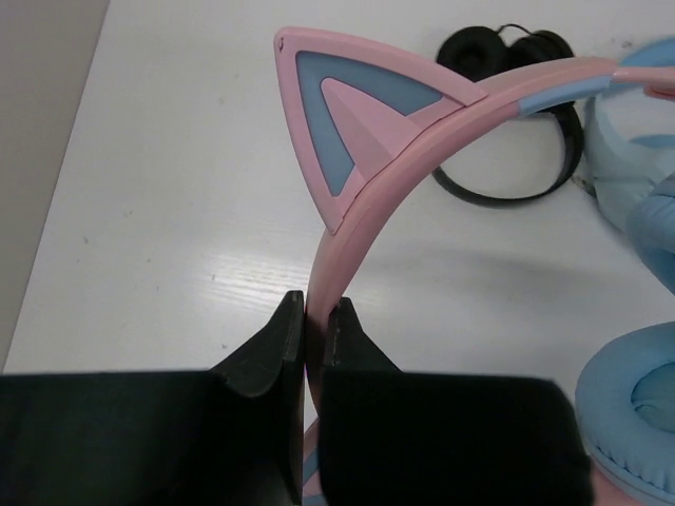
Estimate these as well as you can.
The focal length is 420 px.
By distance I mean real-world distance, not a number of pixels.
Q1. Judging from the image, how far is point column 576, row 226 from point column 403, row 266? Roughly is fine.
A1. 18 cm

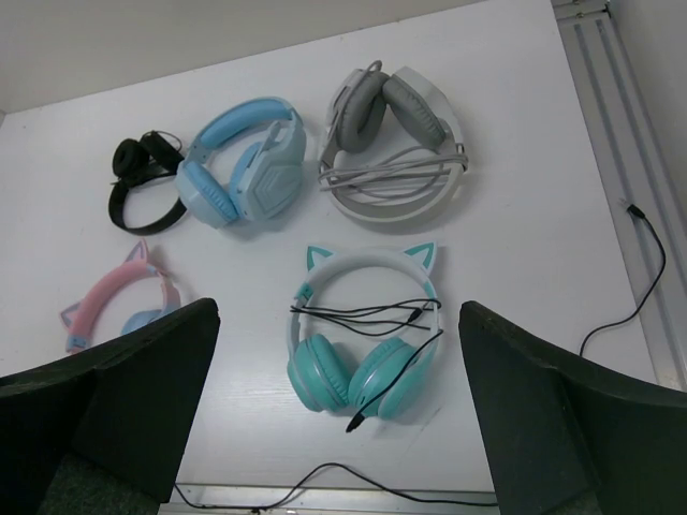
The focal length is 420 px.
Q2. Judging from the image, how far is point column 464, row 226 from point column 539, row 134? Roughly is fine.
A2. 17 cm

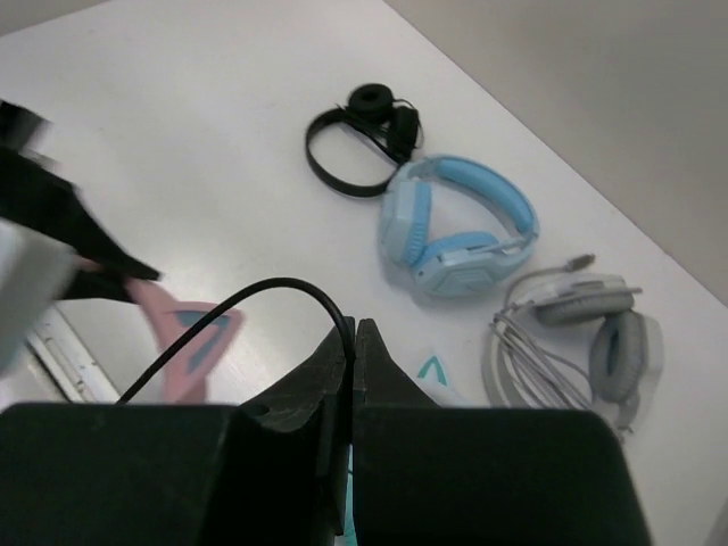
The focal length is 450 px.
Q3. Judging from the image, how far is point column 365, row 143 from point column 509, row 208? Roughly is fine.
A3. 23 cm

